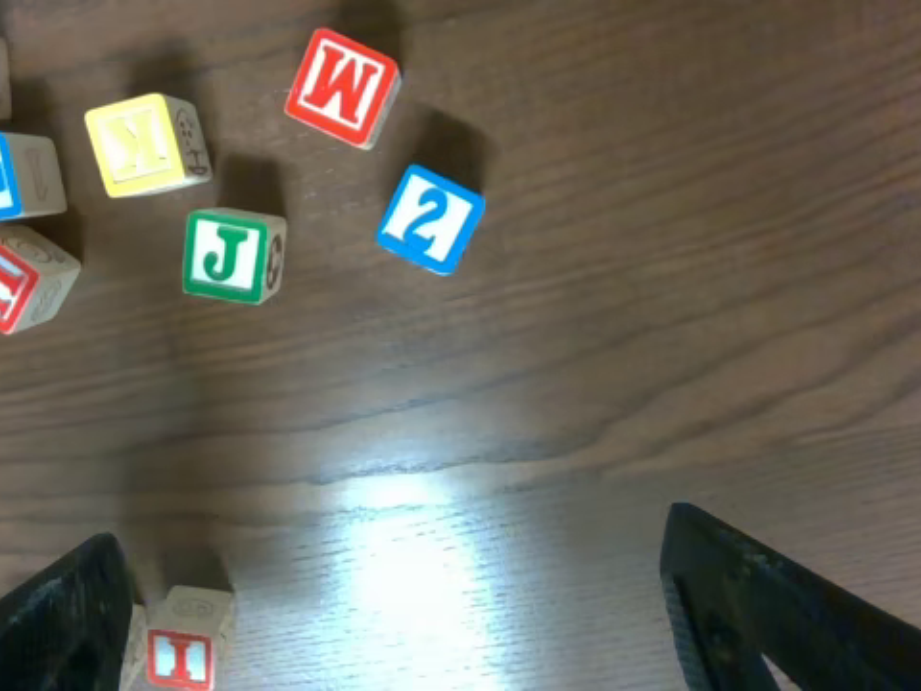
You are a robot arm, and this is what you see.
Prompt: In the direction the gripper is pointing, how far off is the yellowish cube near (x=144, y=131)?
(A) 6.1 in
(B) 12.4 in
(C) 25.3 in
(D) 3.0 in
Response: (A)

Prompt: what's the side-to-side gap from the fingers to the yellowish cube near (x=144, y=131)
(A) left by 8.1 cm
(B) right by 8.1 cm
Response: (A)

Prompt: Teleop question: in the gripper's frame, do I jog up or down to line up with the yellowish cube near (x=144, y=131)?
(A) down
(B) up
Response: (B)

